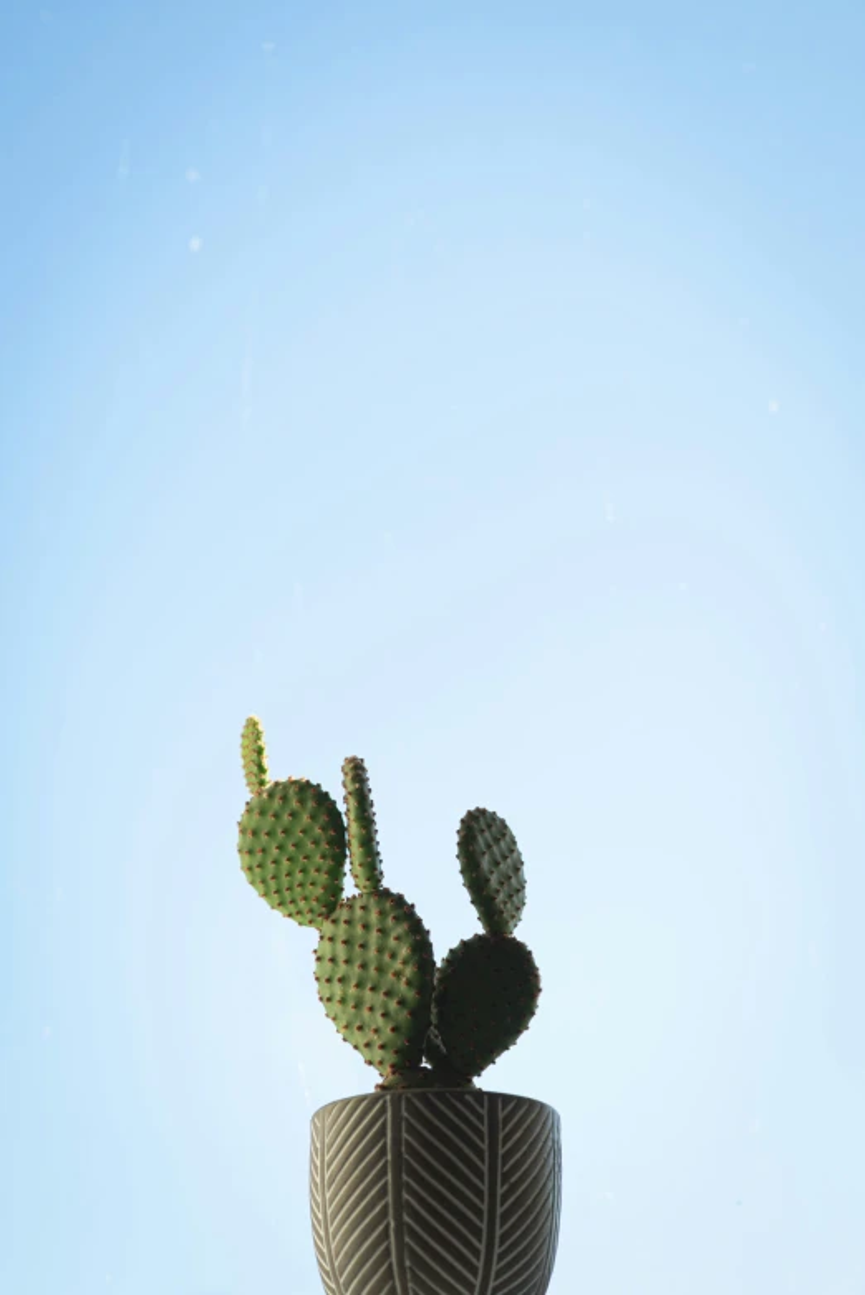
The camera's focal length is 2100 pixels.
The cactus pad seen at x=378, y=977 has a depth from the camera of 999 mm.
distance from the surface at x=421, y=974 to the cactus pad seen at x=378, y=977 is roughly 23 mm
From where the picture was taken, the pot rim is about 960 mm away.
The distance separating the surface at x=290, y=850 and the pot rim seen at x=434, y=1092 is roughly 150 mm.
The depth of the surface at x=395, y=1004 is 992 mm.
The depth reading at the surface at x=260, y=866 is 1046 mm.
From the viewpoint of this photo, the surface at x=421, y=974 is 990 mm away.
